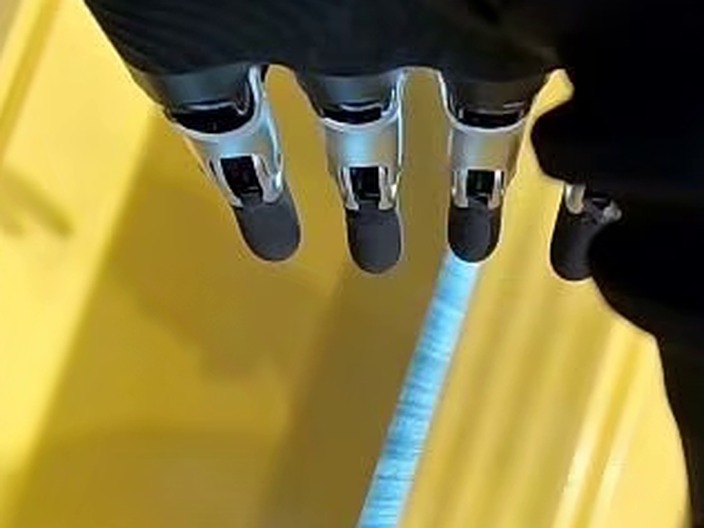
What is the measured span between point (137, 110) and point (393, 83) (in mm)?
248

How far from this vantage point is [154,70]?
0.10 m

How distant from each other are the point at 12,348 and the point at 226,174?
225 mm

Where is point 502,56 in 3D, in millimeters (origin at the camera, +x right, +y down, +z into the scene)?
(18, -24, 88)

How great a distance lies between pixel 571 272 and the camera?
0.14m

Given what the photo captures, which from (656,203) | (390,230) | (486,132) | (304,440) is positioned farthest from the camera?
(304,440)

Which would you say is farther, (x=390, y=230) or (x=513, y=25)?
(x=390, y=230)

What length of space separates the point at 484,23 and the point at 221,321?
14.11 inches

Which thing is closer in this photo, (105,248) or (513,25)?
(513,25)

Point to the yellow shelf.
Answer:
[83,502]

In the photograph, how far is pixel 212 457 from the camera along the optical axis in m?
0.42

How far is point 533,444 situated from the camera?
13.5 centimetres

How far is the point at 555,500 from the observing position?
0.13m

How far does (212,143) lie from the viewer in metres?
0.13

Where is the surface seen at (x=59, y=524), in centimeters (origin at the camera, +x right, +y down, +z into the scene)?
(-14.6, 13.0, 34.3)

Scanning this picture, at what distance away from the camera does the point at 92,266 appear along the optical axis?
0.35 m

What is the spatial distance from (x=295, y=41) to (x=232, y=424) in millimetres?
368

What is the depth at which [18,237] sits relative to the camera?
0.32 m
